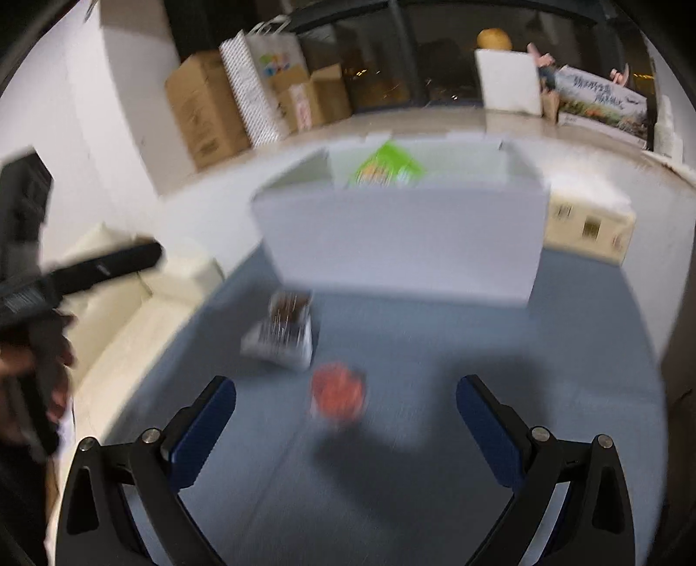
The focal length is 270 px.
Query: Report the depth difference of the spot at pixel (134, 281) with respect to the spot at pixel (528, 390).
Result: around 81.0cm
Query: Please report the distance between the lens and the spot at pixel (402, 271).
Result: around 24.7cm
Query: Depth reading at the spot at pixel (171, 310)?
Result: around 85.3cm
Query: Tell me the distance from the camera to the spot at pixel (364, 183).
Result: around 19.8cm
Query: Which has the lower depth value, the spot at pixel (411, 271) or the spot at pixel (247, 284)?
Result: the spot at pixel (411, 271)
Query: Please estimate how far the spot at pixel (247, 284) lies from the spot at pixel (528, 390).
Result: around 34.7cm
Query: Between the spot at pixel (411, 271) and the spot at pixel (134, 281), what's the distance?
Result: around 126.8cm
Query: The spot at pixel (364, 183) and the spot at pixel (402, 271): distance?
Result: around 9.1cm
